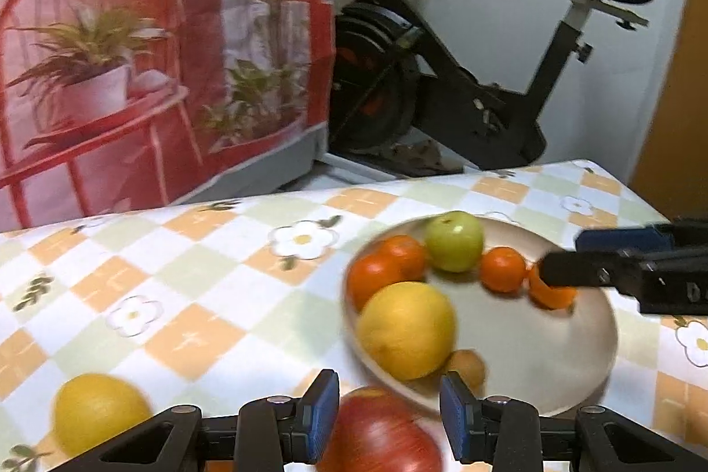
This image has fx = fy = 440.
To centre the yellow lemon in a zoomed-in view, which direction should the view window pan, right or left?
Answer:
left
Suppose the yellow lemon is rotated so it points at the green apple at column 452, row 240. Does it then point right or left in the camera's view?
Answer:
right
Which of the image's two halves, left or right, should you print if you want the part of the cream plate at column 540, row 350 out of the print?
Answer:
left
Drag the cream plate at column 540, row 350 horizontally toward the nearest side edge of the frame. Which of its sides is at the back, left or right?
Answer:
left
